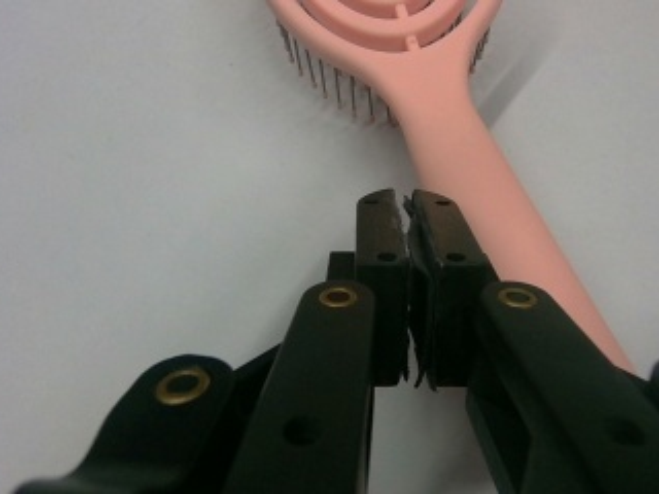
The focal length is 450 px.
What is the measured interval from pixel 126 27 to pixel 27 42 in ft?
0.138

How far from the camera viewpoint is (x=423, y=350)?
0.085m

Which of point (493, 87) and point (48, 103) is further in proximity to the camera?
point (48, 103)

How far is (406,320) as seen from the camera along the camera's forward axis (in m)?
0.083

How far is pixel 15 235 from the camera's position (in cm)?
15.6

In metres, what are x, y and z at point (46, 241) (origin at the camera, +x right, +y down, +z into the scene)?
(-0.091, -0.002, 0.153)

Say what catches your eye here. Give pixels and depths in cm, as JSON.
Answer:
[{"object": "brush handle", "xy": [497, 206], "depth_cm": 9.7}]

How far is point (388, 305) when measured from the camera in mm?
82

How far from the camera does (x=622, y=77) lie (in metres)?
0.134

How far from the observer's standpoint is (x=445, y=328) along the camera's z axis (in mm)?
80

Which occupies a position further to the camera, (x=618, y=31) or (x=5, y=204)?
(x=5, y=204)

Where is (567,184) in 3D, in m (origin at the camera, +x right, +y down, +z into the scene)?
(0.070, -0.018, 0.124)

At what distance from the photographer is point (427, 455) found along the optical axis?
10.7 centimetres

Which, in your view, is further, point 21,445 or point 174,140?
point 174,140

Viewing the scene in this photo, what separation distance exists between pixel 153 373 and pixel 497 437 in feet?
0.175

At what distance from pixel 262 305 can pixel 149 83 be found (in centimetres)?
9.9

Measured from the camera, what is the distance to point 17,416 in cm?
13.2

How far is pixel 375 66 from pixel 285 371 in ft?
0.300
